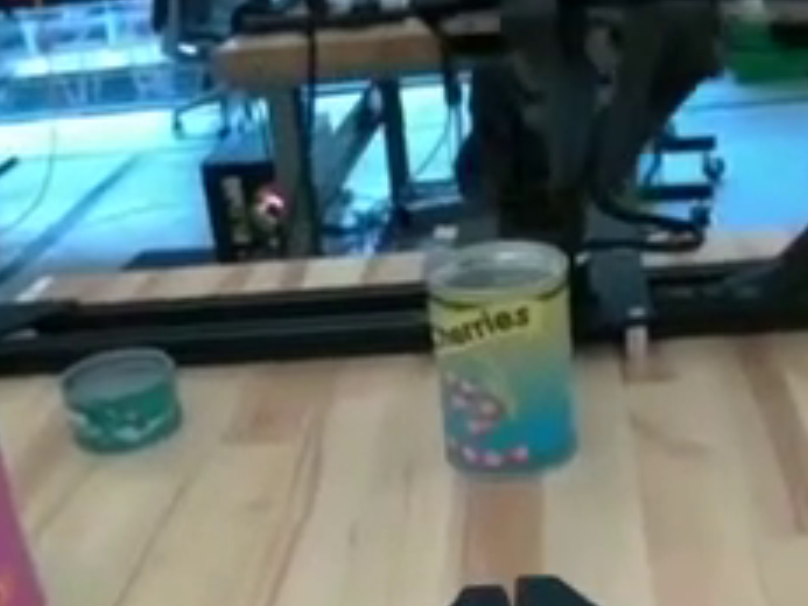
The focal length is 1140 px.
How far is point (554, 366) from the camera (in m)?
0.540
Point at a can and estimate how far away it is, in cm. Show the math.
Position in the image: (501, 327)
Edges: (496, 242), (506, 473)
Size in the image = sqrt((506 - 496)^2 + (473 - 242)^2) = 231 px
Actual size ≈ 11.1 cm
Distance from the camera = focal length * actual size / size in the image = 1140 * 11.1 / 231 = 54.8 cm
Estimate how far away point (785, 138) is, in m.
3.710
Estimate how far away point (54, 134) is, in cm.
463.5
